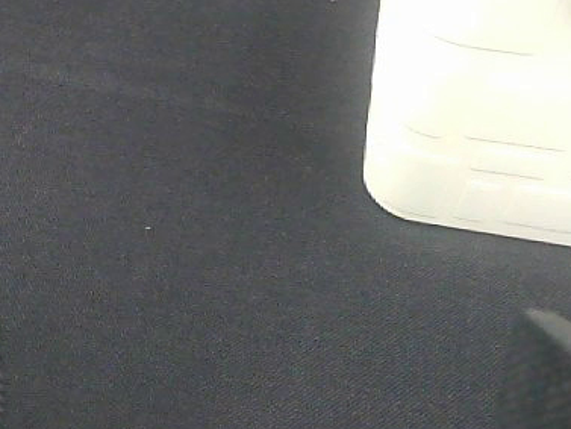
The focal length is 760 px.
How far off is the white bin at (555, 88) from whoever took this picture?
approximately 32.6 centimetres

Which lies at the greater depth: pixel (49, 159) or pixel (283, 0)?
pixel (283, 0)

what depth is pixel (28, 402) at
approximately 35.9 centimetres

